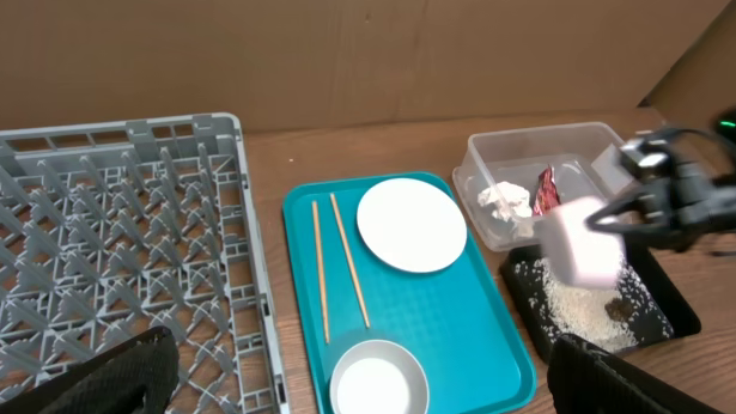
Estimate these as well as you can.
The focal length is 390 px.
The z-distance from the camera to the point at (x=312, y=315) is 21.7 in.
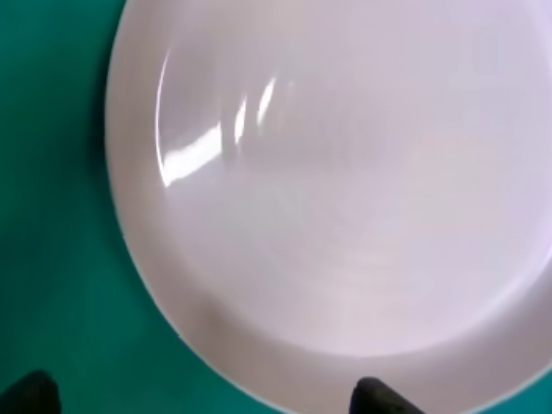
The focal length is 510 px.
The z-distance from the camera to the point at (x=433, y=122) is 7.1 in.
